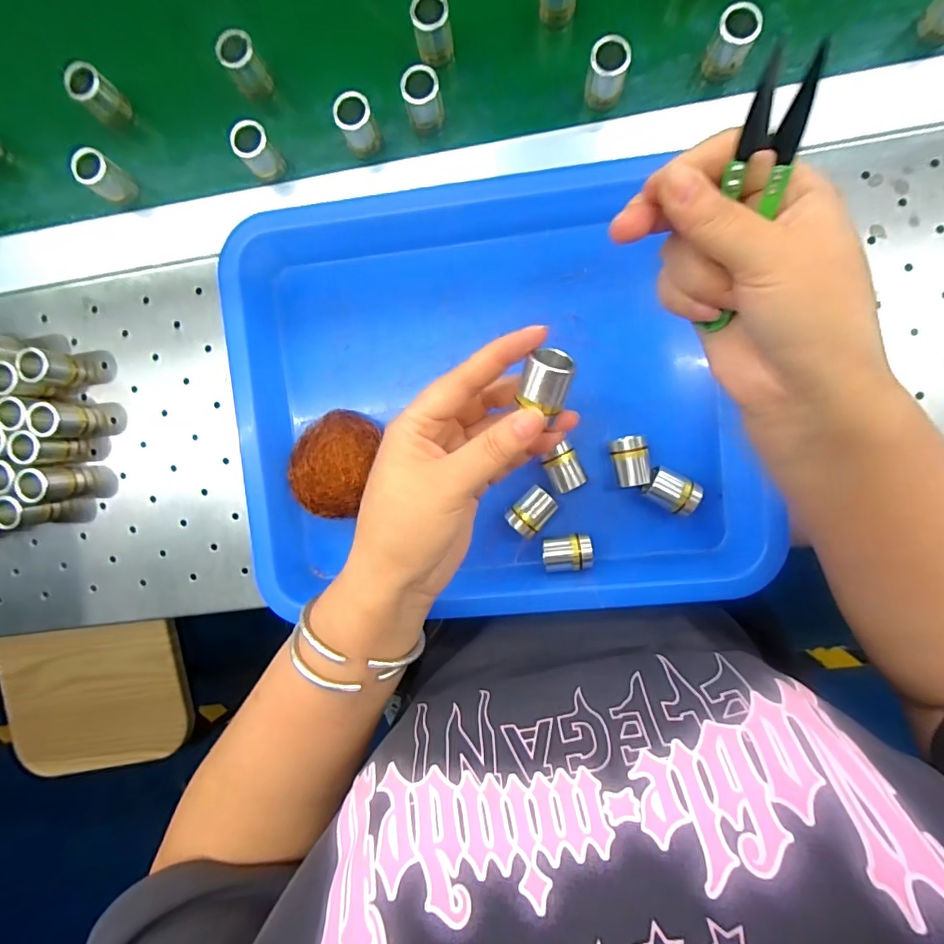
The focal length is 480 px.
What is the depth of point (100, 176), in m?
0.316
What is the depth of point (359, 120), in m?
0.299
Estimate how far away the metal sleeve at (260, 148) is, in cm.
31.6
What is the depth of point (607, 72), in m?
0.284
